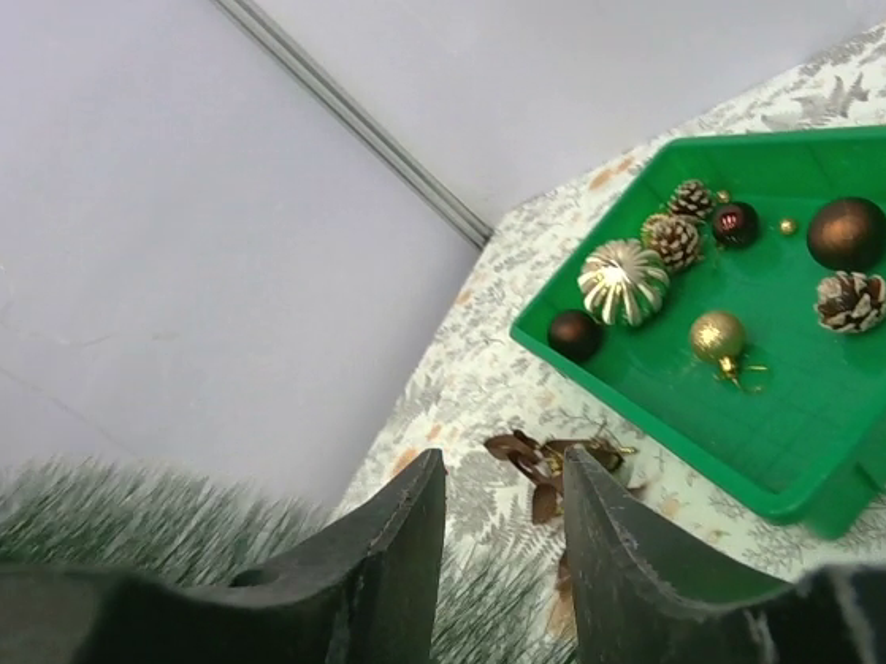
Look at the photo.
To stack the dark red ball at [576, 333] on top of the small gold ball at [717, 333], which way across the picture must the dark red ball at [576, 333] be moved, right or left?
A. left
B. right

B

In image coordinates where x increases rightward, what sign, positive or negative, does the horizontal displacement from the small gold ball at [717, 333] to the dark red ball at [576, 333] have?
A. positive
B. negative

B

